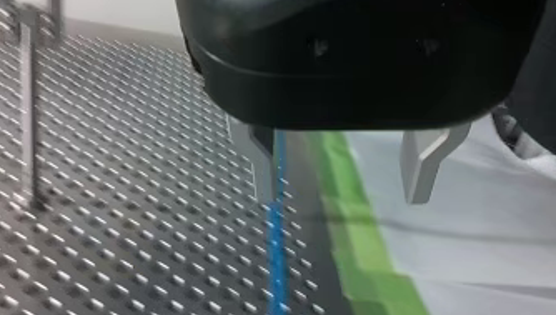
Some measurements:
Q: Compute the norm of the vector from the spot at (25, 155) to the spot at (210, 185). Measure in m. Just the number.
A: 0.124
Q: Estimate how far from the lens the spot at (130, 65) is. Measure in m. Just the number.
A: 0.558
Q: Please verify whether the lens is less than 1.9m from the spot at (501, 110). Write 1 for yes and 0 for no.
A: 1
Q: How far does the camera sit from the spot at (490, 207)? Measure in m. Just the number.
A: 0.466
Q: Camera-wise, the spot at (25, 155) or the spot at (496, 262), which is closer?
A: spot at (25, 155)
Q: What's the depth to the spot at (210, 185)? Measure in m. Just the number.
A: 0.381
Q: What's the range from the camera to the spot at (438, 187)? Measure in m. Just the number.
A: 0.478
Q: Checking: how far is the spot at (501, 110) from the spot at (490, 207)? Measure in m. Just the number.
A: 0.333
